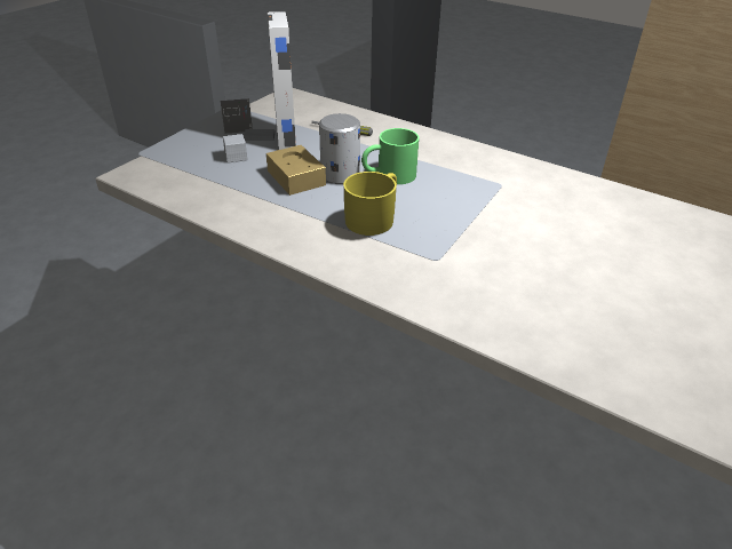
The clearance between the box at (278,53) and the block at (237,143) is 67 mm.
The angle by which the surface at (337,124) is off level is 1 degree.
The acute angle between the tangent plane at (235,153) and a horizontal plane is 90 degrees.
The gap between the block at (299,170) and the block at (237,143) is 60 mm.
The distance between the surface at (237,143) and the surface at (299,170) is 164 mm.
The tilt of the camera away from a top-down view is 51 degrees.
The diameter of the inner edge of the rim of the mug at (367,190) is 80 mm.
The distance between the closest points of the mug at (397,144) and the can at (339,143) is 7 mm.
